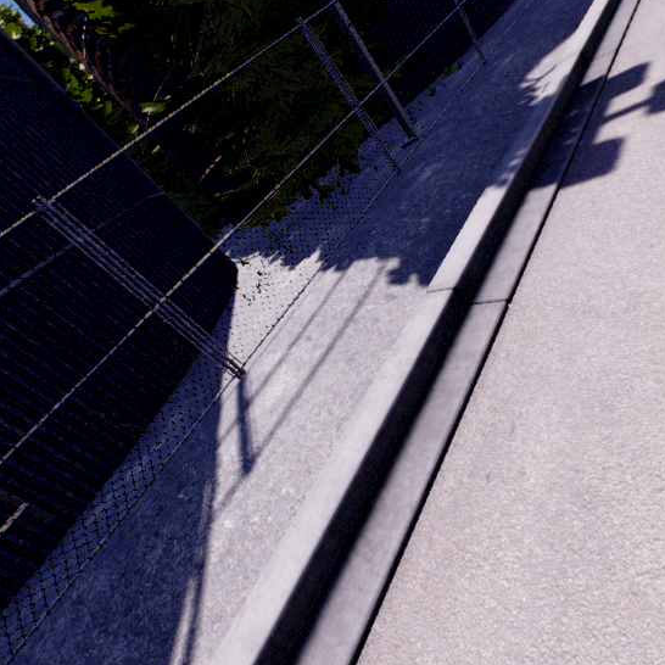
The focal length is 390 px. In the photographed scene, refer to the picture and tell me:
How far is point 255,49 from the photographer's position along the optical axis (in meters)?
9.19

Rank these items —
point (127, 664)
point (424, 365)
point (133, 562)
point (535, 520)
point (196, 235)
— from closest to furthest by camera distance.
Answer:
point (535, 520), point (424, 365), point (127, 664), point (133, 562), point (196, 235)

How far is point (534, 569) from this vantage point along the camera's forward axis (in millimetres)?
1831

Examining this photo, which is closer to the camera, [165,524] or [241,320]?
[165,524]

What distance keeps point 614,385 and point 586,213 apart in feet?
6.31

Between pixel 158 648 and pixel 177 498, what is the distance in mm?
1442

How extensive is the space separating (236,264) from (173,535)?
10369mm

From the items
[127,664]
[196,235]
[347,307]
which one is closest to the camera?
[127,664]

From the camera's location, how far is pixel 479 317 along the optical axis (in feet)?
10.6

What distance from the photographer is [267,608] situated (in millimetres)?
2346

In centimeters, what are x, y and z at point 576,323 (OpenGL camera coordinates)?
(169, 7, -262)

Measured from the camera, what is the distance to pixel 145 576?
13.0 ft

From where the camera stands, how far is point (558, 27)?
27.6 feet

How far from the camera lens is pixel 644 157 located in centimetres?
335

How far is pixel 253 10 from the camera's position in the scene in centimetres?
933

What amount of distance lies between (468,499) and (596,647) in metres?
0.84

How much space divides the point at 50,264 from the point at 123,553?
191 inches

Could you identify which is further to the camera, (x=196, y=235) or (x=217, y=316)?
(x=196, y=235)

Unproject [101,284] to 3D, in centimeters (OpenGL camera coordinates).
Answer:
(-418, 88, -726)

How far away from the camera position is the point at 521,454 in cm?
225

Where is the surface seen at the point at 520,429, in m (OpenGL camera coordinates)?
(1.16, -0.59, -2.37)

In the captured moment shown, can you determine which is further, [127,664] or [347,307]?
[347,307]

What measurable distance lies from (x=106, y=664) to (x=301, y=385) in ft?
9.69
